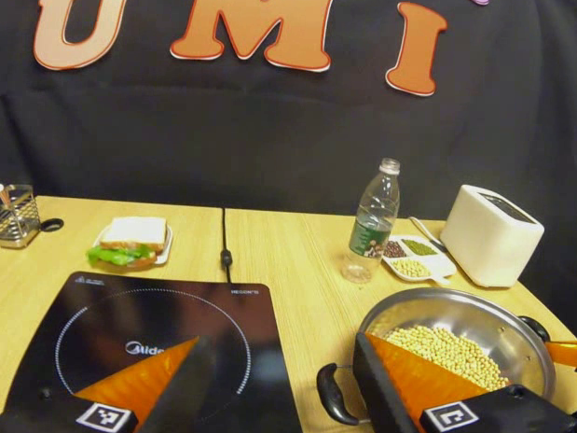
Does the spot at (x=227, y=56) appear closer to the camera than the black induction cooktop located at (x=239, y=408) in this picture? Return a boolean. False
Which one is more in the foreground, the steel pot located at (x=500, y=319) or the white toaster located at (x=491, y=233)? The steel pot
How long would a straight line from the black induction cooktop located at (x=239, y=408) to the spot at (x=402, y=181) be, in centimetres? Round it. 71 centimetres
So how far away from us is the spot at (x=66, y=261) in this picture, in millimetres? 397 millimetres
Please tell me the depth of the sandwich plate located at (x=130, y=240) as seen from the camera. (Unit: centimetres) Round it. 43 centimetres
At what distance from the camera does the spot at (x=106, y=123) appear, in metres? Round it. 0.60 metres
